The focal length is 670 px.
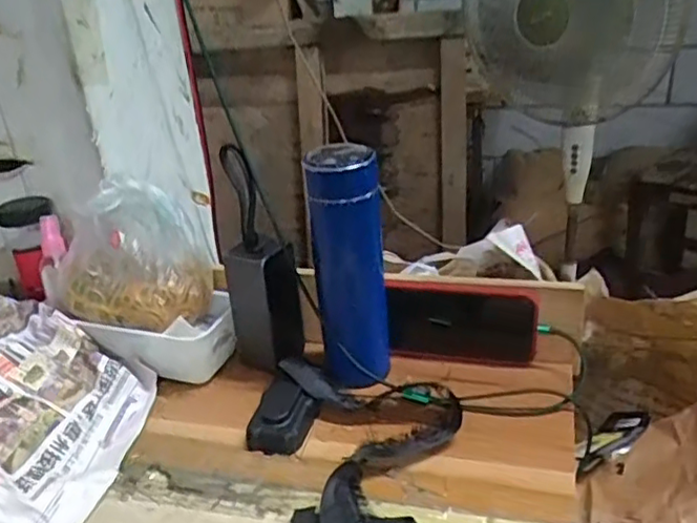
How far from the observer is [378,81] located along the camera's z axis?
1.597 meters

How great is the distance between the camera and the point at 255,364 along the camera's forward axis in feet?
2.214

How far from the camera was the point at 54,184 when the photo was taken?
2.307ft

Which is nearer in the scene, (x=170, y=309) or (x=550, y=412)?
(x=550, y=412)

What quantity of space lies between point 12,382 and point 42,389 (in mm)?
25

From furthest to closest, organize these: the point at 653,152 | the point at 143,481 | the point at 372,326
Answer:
1. the point at 653,152
2. the point at 372,326
3. the point at 143,481

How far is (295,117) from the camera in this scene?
192.5 centimetres

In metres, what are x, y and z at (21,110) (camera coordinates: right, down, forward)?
(-0.329, -0.152, 0.676)

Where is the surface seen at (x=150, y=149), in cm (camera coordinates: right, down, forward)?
(-23.5, -13.3, 79.7)

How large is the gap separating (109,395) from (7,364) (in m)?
0.091

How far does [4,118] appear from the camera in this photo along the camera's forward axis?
2.247ft

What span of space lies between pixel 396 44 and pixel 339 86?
27.2cm

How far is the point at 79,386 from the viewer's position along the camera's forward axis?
1.979 ft

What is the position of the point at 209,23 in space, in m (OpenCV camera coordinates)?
(-0.398, -0.681, 1.921)

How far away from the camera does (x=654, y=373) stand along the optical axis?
2.258 feet

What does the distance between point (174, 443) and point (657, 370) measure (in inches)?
18.83

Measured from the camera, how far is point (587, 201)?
1579mm

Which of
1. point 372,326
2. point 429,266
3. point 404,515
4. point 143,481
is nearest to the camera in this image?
point 404,515

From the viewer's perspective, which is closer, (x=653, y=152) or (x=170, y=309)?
(x=170, y=309)

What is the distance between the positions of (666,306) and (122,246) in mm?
516

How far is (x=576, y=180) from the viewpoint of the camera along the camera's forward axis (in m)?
1.292

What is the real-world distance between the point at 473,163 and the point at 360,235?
1.521m

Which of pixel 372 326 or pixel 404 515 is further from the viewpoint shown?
pixel 372 326
